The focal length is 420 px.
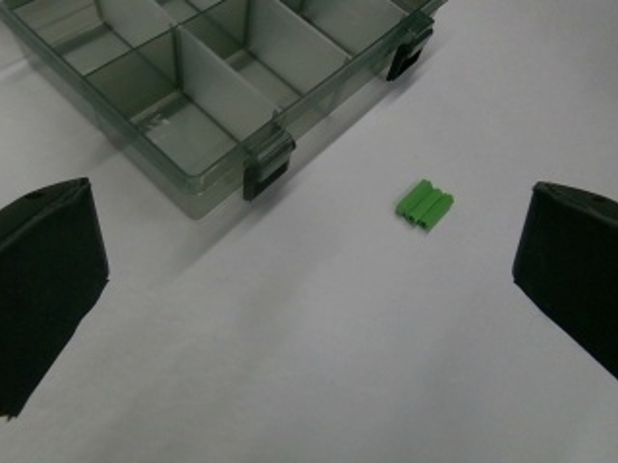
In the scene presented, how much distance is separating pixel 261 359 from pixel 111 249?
7.9cm

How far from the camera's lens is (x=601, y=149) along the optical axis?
26.5 centimetres

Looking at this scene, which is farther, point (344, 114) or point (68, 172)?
point (344, 114)

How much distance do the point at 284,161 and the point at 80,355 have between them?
0.372ft

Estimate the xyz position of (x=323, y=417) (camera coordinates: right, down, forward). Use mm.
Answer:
(5, 73, 165)

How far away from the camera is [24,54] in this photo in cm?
19.9

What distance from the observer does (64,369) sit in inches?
5.93

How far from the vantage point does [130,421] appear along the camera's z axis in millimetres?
149

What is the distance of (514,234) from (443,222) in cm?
4.0

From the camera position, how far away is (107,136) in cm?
19.1

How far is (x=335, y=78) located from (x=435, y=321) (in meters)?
0.12

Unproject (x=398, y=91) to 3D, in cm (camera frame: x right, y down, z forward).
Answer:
(5.2, -8.2, 24.8)

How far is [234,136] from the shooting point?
20.7 cm

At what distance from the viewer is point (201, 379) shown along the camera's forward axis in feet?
0.53

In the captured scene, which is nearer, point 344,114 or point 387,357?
point 387,357

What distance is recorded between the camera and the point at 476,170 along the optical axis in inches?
9.27

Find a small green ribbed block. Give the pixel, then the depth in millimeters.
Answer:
(423, 203), 213 millimeters

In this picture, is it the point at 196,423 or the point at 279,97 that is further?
the point at 279,97
